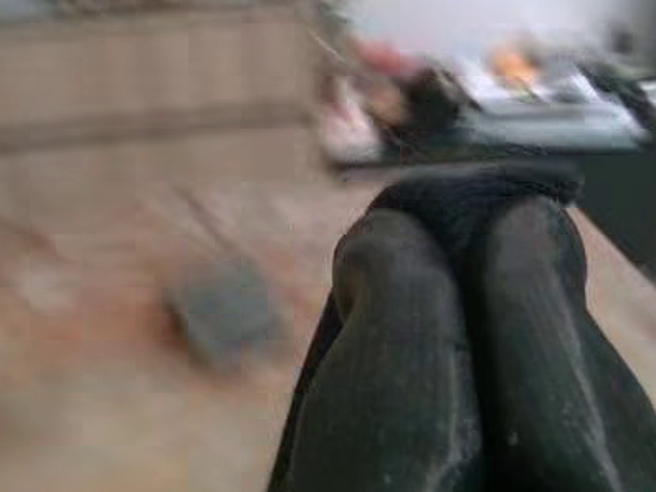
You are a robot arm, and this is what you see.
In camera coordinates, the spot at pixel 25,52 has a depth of 95.4cm.
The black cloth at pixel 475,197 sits 9.6cm from the camera.
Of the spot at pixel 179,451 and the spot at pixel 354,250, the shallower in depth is the spot at pixel 354,250.
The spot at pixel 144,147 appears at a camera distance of 103.5cm.
